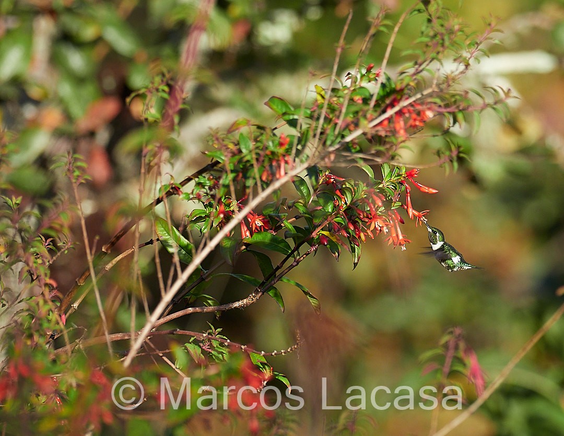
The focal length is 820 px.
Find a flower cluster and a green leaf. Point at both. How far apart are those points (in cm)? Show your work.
Flower cluster: pixel (408, 195), depth ≈ 78.7 cm
Green leaf: pixel (174, 240), depth ≈ 77.6 cm
Gap across the image ≈ 22.7 cm
Depth gap = 78.7 - 77.6 = 1.1 cm
Straight-line distance = sqrt(gap across the image^2 + depth gap^2) = sqrt(22.7^2 + 1.1^2) = 22.7 cm
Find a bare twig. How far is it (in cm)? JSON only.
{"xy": [91, 264], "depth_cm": 73.6}
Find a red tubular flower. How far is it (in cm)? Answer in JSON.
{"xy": [474, 370], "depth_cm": 75.6}
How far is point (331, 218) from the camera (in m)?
0.752
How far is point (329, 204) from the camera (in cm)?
78.2
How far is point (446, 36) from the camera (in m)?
0.747
